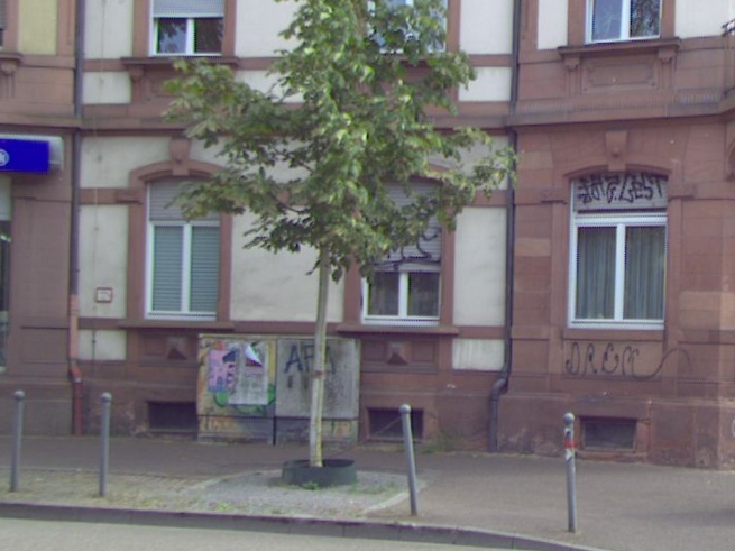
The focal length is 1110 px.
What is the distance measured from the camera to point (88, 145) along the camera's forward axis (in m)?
17.4

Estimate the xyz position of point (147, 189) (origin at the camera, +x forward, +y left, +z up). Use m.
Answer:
(17.24, 3.24, 1.21)

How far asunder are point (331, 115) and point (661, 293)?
19.5 feet

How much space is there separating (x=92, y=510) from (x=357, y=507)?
2.42 meters

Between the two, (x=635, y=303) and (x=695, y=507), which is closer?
(x=695, y=507)

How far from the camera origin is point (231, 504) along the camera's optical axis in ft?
34.0

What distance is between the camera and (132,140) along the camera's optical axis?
17.2m

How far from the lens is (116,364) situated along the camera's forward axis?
17013 mm

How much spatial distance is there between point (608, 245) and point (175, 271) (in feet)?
21.4

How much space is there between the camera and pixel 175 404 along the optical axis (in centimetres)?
1676

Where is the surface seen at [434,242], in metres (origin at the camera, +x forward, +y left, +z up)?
(16.16, -1.00, 0.44)

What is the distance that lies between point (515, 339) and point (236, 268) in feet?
14.0

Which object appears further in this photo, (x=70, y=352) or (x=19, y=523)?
(x=70, y=352)

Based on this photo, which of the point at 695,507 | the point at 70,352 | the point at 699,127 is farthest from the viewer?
the point at 70,352

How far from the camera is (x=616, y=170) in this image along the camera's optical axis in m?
15.1

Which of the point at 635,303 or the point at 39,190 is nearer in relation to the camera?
the point at 635,303

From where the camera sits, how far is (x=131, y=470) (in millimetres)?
12687

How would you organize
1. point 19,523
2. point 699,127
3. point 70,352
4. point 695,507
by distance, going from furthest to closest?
point 70,352 > point 699,127 > point 695,507 > point 19,523

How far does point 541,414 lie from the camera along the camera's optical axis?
49.3 ft

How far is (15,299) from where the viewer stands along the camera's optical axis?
56.0 ft

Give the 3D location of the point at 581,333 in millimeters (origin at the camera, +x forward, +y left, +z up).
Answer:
(14953, -2930, -758)

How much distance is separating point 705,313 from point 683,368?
75 cm

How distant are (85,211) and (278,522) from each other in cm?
873
